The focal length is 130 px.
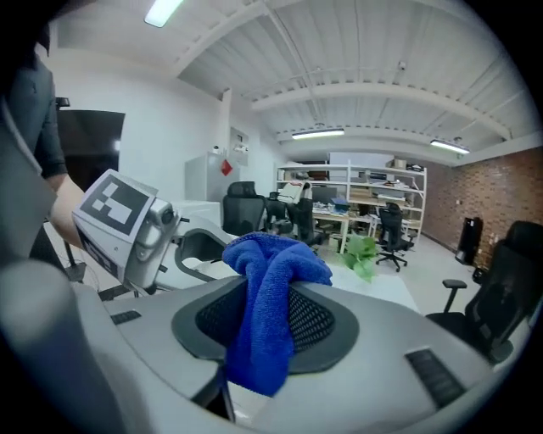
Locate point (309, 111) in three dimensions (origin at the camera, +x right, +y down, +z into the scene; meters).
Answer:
(0.884, -2.231, 2.236)

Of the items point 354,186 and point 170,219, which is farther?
point 354,186

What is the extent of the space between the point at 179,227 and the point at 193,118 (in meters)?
2.107

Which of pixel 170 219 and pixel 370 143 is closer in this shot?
pixel 170 219

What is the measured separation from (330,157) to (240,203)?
4.569 metres

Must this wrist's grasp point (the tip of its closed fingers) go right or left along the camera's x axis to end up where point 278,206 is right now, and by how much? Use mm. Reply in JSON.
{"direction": "right", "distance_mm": 206}

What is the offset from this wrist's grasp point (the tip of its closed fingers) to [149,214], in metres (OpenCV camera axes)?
(-0.121, -0.054, 0.003)

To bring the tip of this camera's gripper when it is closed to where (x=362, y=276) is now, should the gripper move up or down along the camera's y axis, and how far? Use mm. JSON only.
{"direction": "down", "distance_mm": 135}

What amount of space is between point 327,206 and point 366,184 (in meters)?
1.112

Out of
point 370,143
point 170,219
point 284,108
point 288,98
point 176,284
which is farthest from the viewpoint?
point 370,143

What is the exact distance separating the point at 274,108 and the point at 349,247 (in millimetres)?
2992

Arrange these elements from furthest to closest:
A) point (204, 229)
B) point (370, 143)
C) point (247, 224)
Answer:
point (370, 143) > point (247, 224) > point (204, 229)

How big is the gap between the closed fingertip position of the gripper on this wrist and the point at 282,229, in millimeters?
470

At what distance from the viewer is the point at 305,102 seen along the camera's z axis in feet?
6.439

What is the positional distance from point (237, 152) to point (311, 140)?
252.6 cm

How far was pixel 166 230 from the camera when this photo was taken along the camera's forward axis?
123mm

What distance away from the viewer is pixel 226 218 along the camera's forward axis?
1.362 metres

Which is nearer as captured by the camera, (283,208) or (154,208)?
(154,208)

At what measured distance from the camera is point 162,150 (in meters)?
1.178

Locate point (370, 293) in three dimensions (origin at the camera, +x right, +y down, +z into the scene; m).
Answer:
(0.400, 0.307, 0.376)

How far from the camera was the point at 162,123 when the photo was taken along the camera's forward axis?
1078 millimetres

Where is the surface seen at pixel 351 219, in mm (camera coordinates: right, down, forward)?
(1886, 85, 2593)

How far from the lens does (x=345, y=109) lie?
1.905m

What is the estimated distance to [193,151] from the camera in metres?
1.536

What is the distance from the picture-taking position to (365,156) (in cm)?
363.4

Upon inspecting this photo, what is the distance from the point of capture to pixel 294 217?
1.790m

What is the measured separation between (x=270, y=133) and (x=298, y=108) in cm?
116.0
